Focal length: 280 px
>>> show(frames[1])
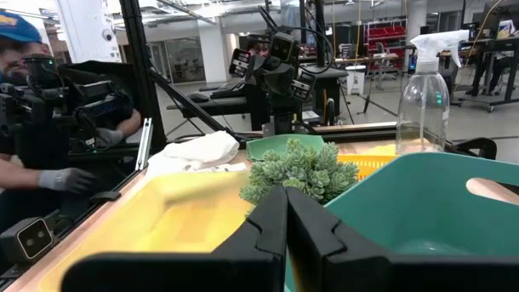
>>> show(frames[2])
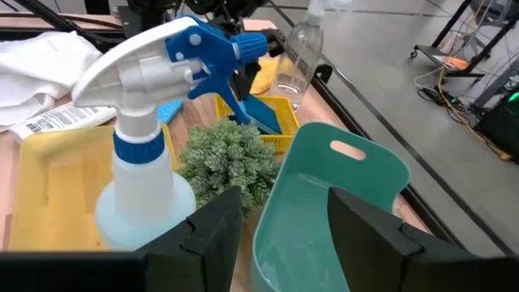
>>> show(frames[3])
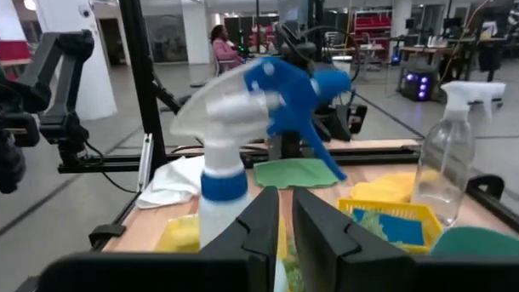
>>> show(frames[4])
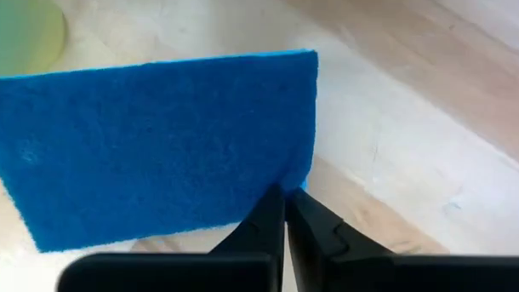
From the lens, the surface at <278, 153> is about 0.1 meters away.
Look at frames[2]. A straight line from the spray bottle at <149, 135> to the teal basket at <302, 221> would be 0.3 meters long.
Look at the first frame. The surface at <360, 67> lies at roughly 5.0 meters from the camera.
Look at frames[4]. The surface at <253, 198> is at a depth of 0.1 meters.
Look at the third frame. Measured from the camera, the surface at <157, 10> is 5.1 meters away.
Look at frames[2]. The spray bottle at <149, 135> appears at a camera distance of 0.2 meters.
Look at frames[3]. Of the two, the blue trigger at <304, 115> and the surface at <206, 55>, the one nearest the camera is the blue trigger at <304, 115>.
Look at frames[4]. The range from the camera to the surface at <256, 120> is 0.1 meters.
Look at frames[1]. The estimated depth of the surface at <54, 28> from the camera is 4.0 meters.
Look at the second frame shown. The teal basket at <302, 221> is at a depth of 0.5 meters.
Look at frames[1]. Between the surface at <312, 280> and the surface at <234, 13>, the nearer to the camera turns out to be the surface at <312, 280>.
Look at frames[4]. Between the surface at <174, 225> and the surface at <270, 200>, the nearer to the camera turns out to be the surface at <270, 200>.
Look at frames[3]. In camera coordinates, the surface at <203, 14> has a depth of 5.2 meters.
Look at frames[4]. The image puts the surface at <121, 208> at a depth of 0.1 meters.
